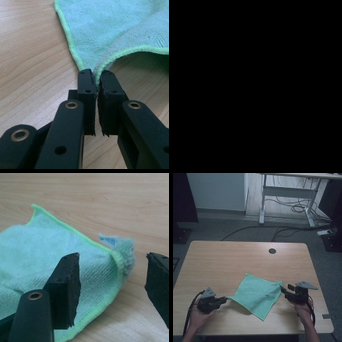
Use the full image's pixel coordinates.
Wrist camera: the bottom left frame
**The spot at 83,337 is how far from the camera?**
15.2 cm

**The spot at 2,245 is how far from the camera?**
26.3 cm

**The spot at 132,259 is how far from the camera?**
13.1 cm

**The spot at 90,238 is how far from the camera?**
23.8 cm

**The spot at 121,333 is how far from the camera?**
14.5 cm

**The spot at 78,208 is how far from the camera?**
29.9 cm

